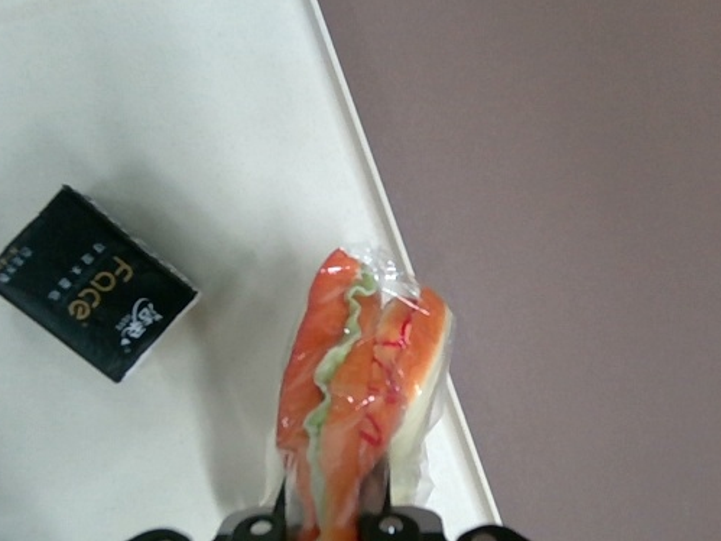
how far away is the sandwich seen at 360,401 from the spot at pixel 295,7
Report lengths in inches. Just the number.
8.6
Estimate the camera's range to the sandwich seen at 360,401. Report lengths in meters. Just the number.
0.142
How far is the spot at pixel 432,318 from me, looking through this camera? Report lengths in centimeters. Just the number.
16.8
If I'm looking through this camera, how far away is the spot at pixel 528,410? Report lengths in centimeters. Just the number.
30.9
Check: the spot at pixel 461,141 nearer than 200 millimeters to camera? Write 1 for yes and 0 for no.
0
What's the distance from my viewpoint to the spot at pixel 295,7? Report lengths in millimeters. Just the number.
283
